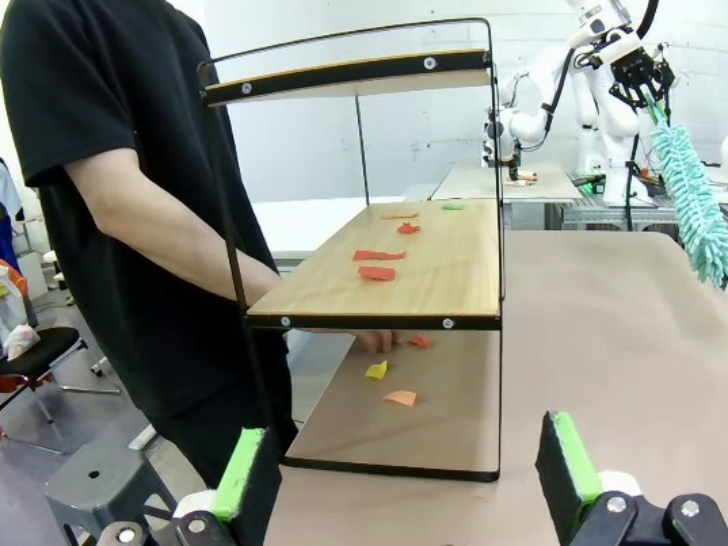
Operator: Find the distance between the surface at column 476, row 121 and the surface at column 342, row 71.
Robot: As the crow flies, the surface at column 476, row 121 to the surface at column 342, row 71 is 313.7 centimetres.
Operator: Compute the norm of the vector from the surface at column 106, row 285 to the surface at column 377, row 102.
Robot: The distance separating the surface at column 106, row 285 and the surface at column 377, row 102 is roughly 308.1 centimetres.
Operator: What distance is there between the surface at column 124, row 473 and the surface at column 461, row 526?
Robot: The distance from the surface at column 124, row 473 to the surface at column 461, row 526 is 104.6 centimetres.
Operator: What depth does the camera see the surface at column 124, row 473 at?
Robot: The distance between the camera and the surface at column 124, row 473 comes out to 106.7 centimetres.
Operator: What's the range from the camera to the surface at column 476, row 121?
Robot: From the viewpoint of this photo, the surface at column 476, row 121 is 320.3 centimetres away.
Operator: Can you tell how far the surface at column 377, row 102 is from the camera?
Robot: The z-distance from the camera to the surface at column 377, row 102 is 331.4 centimetres.
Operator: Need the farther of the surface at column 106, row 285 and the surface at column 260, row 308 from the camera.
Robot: Between the surface at column 106, row 285 and the surface at column 260, row 308, the greater distance from the camera belongs to the surface at column 106, row 285.
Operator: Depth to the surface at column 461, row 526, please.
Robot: The surface at column 461, row 526 appears at a camera distance of 34.2 centimetres.
